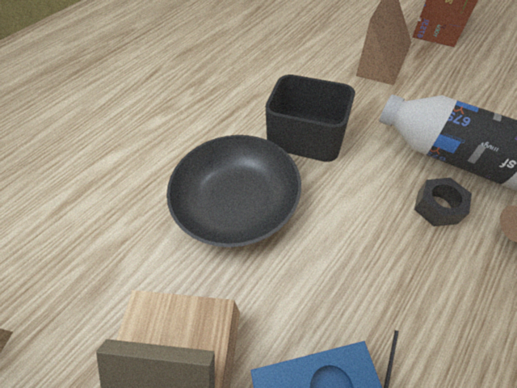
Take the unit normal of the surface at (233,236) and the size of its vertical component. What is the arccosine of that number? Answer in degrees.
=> 37 deg
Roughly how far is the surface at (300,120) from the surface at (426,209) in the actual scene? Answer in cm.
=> 14.0 cm
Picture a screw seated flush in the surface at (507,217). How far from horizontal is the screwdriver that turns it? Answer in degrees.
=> 0 deg
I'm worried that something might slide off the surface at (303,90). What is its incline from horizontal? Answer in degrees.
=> 90 deg
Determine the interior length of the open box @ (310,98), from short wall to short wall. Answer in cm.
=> 7.4 cm
